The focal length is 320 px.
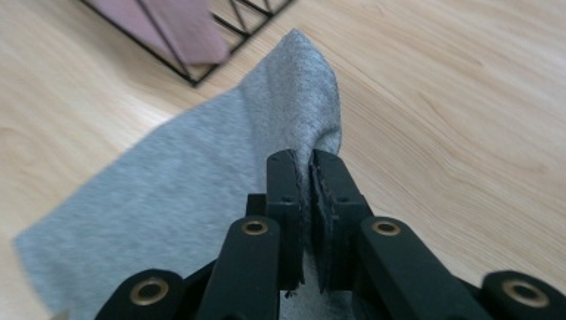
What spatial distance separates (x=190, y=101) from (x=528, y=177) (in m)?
0.249

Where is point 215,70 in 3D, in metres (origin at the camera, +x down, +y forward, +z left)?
(-0.073, 0.257, 0.054)

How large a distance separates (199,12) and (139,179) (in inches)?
4.76

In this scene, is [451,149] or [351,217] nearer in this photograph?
[351,217]

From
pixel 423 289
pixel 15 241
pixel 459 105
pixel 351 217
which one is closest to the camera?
pixel 423 289

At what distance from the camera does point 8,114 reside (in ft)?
0.792

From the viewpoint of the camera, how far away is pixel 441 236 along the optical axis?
0.207 meters

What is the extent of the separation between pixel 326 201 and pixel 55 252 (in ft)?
0.646

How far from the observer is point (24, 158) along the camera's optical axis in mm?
226

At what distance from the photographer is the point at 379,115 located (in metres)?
0.242

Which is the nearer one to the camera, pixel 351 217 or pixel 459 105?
pixel 351 217

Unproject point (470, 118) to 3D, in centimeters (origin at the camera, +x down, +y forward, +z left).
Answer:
(-3.1, 24.2, -14.1)

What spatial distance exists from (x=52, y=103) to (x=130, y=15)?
10.1cm

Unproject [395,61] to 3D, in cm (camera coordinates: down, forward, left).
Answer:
(-8.1, 26.2, -9.2)

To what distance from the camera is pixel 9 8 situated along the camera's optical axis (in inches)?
11.28

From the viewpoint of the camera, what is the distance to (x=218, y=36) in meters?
0.239

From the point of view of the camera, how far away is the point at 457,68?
10.24 inches

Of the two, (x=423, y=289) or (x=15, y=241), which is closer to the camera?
(x=423, y=289)

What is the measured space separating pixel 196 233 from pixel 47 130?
0.476ft

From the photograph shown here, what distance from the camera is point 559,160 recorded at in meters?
0.229

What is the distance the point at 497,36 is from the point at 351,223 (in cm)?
28.4

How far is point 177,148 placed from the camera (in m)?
0.225

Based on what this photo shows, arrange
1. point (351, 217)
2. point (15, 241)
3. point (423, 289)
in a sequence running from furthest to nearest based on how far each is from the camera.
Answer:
point (15, 241) → point (351, 217) → point (423, 289)
